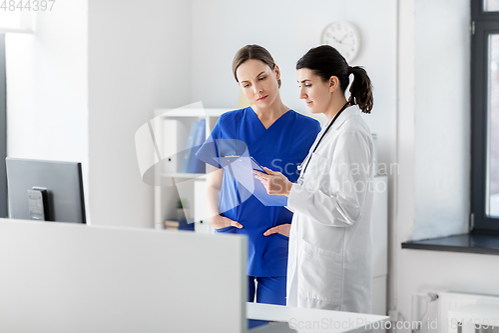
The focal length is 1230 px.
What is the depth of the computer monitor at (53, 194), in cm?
438.2
